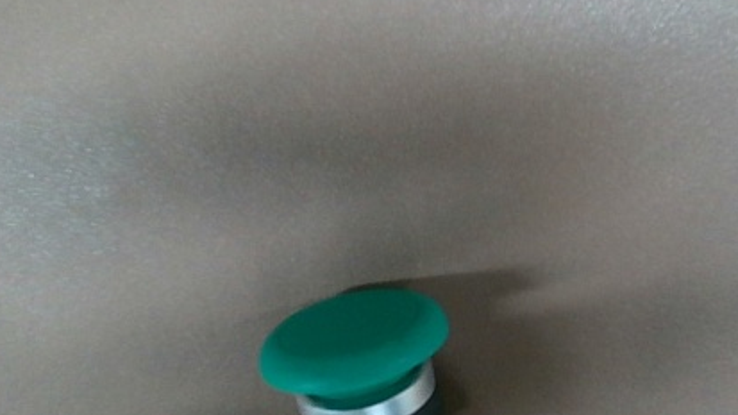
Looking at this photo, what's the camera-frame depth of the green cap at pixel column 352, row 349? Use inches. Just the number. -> 5.5
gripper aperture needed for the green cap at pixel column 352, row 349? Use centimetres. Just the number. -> 3.9
